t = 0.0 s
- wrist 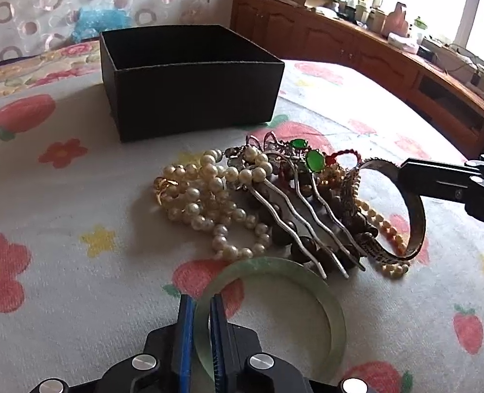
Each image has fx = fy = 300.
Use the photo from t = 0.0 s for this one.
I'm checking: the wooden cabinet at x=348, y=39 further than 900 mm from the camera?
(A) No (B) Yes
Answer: (B) Yes
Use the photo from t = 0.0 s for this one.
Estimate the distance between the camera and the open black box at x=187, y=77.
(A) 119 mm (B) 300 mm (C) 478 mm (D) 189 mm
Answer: (D) 189 mm
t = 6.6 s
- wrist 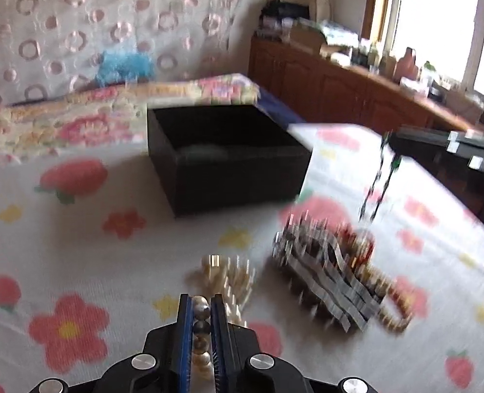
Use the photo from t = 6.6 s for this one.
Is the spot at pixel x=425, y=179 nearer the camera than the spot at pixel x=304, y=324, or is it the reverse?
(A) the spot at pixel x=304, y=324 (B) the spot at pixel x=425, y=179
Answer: (A) the spot at pixel x=304, y=324
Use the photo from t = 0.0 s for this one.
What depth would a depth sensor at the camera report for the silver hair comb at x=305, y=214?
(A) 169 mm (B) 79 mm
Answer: (A) 169 mm
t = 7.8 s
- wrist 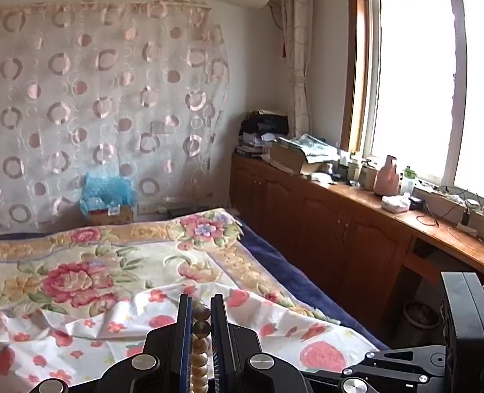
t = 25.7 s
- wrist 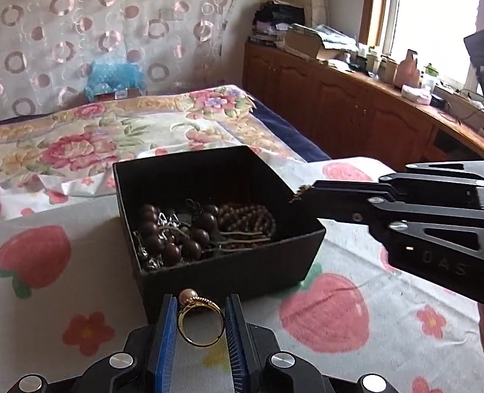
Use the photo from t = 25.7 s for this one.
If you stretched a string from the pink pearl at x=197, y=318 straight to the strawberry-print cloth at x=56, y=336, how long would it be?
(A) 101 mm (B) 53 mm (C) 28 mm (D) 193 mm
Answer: (A) 101 mm
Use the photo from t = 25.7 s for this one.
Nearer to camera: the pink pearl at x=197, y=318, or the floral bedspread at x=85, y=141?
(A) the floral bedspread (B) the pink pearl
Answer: (B) the pink pearl
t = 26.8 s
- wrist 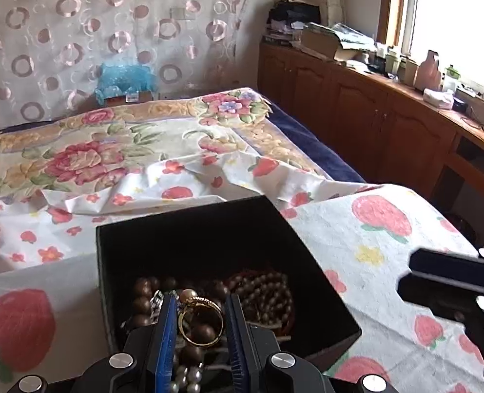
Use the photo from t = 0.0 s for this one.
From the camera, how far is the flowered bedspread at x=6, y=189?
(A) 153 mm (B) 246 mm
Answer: (A) 153 mm
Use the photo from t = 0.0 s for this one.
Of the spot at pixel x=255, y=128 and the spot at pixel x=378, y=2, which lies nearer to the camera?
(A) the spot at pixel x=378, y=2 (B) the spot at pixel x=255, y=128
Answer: (B) the spot at pixel x=255, y=128
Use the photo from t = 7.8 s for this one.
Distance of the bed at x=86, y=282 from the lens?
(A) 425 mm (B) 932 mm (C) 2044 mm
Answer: (B) 932 mm
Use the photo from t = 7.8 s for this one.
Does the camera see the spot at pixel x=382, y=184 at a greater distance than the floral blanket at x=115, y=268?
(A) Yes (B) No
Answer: (A) Yes
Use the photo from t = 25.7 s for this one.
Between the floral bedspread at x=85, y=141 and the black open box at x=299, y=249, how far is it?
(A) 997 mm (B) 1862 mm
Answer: (A) 997 mm
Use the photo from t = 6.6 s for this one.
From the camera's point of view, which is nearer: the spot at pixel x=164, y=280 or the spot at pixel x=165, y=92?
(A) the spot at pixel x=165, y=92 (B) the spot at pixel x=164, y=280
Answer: (B) the spot at pixel x=164, y=280
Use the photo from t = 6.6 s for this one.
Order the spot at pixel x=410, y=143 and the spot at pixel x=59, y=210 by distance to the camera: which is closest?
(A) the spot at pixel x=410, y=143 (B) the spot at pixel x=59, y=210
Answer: (A) the spot at pixel x=410, y=143
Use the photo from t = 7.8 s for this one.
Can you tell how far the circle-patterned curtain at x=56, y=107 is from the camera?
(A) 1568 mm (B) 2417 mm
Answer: (A) 1568 mm
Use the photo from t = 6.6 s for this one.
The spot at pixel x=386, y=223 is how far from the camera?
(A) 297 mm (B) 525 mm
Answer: (A) 297 mm
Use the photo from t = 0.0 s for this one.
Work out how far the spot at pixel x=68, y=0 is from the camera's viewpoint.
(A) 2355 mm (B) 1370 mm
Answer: (B) 1370 mm
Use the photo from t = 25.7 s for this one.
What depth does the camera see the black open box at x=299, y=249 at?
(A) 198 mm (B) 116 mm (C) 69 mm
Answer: (A) 198 mm
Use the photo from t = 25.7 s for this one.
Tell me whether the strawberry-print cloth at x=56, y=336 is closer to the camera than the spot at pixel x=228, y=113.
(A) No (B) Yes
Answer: (B) Yes
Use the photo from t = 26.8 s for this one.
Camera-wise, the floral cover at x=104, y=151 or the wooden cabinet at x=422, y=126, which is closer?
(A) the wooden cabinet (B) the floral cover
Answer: (B) the floral cover
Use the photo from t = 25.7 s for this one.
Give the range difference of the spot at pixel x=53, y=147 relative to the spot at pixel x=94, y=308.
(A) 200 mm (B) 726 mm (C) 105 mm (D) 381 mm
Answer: (B) 726 mm
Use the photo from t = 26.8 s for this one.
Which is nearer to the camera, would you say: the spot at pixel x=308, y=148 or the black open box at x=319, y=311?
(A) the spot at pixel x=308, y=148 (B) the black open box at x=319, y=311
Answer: (B) the black open box at x=319, y=311
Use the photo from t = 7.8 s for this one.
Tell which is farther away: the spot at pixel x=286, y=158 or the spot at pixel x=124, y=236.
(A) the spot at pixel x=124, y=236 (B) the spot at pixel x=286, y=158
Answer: (B) the spot at pixel x=286, y=158
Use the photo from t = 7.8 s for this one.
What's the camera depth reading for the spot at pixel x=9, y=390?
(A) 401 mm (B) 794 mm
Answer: (A) 401 mm
